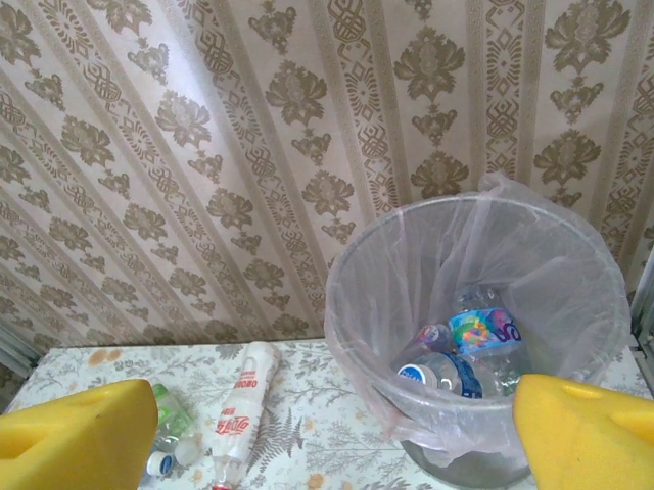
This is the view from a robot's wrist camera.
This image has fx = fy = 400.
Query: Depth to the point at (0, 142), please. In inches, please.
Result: Roughly 20.3 inches from the viewpoint.
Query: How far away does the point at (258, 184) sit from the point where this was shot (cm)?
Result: The camera is 52.1 centimetres from the point at (258, 184).
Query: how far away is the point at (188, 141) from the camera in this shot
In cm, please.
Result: 48.6 centimetres.
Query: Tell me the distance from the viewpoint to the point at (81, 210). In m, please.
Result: 0.585 metres or so.
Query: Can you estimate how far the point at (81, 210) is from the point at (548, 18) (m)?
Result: About 0.630 metres apart.
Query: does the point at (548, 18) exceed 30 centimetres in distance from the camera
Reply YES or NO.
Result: YES.
